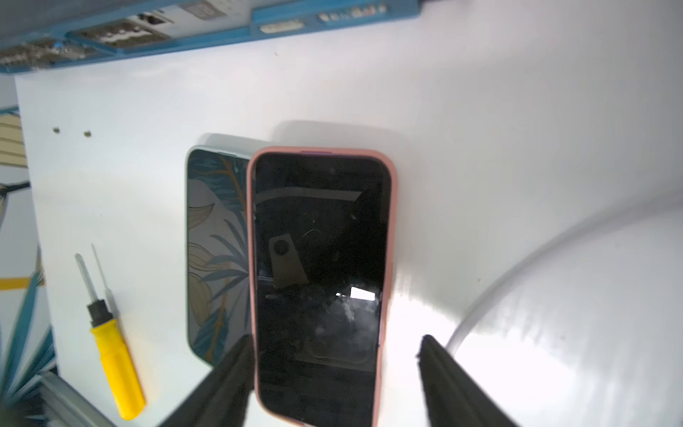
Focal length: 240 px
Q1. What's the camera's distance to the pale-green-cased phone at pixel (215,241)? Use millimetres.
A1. roughly 156 millimetres

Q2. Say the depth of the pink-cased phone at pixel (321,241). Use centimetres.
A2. roughly 11.8 centimetres

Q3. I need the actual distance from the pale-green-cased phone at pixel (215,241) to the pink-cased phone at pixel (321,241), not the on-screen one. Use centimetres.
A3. roughly 8.2 centimetres

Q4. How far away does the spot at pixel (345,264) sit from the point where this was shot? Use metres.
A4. roughly 0.117 metres

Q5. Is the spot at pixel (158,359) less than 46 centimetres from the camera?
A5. yes

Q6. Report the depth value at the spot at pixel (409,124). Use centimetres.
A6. roughly 10.8 centimetres

